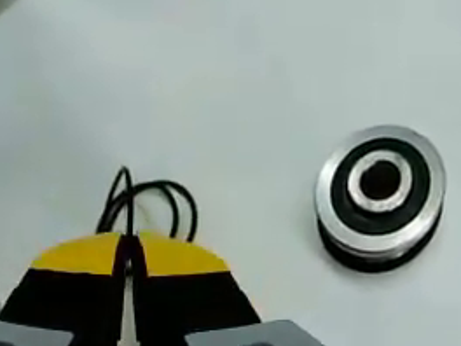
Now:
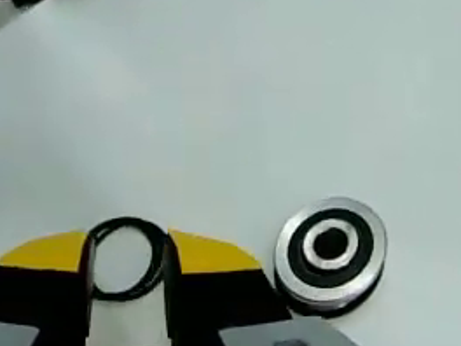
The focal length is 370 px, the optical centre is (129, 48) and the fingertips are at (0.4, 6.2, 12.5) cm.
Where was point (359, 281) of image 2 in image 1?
[418, 223]
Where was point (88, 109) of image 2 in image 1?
[96, 75]
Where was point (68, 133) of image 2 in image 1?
[79, 104]
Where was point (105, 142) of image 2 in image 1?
[118, 107]
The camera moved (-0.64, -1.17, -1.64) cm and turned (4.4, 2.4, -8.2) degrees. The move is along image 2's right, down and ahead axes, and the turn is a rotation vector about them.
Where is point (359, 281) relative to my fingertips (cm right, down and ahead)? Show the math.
Same point in image 1: (418, 223)
Lens distortion: too large to triangulate
Depth ≈ 8.5 cm
Right of the camera ≈ 7.5 cm
Down from the camera ≈ 7.6 cm
From the fingertips = (right, down, depth) − fingertips = (7.5, 7.6, 8.5) − (0.4, 6.2, 12.5) = (7.1, 1.4, -4.0) cm
Between the fingers? no
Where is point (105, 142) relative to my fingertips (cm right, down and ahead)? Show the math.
Same point in image 1: (118, 107)
Lens distortion: small
Without the rotation = (118, 107) rotated by (-4.4, -2.4, 8.2) degrees = (92, 133)
Shift in x = 92 − 105 = -13 px
Pixels from centre = 92 − 129 = -37 px
Depth = (focal length × move right − pixels from centre × move ahead) / shift = (370 × (-0.64) − (-37) × (-1.64)) / (-13) = (-236.8 − 60.68) / (-13) = -297.48 / (-13) = 22.9 cm
Right of the camera = (x − centre x) × depth / focal length = (105 − 129) × 22.9 / 370 = -1.5 cm
Down from the camera = (y − centre y) × depth / focal length = (142 − 48) × 22.9 / 370 = 5.8 cm
From the fingertips = (right, down, depth) − fingertips = (-1.5, 5.8, 22.9) − (0.4, 6.2, 12.5) = (-1.9, -0.4, 10.4) cm
Between the fingers? no
